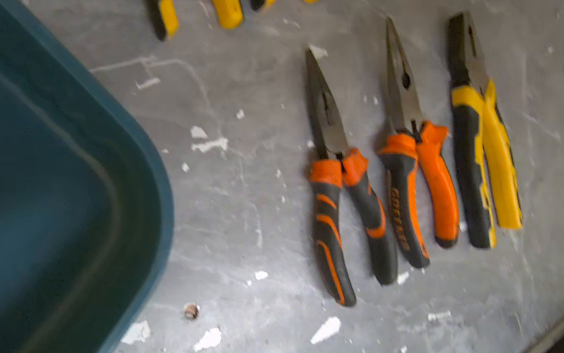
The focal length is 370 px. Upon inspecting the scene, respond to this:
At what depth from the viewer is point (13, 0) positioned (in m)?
0.118

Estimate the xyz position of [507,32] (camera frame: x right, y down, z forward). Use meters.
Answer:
(0.189, -0.114, 0.375)

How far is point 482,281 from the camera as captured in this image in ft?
1.166

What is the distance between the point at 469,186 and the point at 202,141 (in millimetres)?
225

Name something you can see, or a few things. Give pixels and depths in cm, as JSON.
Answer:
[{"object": "box", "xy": [48, 212], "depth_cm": 17.1}, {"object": "dark teal plastic tub", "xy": [128, 212], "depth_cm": 18.0}]

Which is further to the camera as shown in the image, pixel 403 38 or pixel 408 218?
pixel 403 38

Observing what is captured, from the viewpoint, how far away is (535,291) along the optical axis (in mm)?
395

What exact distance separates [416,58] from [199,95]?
18.1 centimetres

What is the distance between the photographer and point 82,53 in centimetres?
18.6

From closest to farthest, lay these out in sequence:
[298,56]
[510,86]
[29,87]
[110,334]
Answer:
[110,334] < [29,87] < [298,56] < [510,86]

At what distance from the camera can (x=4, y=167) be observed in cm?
16.1

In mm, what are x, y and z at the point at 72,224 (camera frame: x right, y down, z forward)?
(-111, 23, 177)

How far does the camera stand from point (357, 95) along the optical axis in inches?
11.23

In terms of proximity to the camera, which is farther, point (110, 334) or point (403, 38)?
point (403, 38)

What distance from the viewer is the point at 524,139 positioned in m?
0.387

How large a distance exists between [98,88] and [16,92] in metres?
0.071

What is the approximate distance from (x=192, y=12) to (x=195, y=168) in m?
0.086

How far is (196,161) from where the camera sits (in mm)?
218
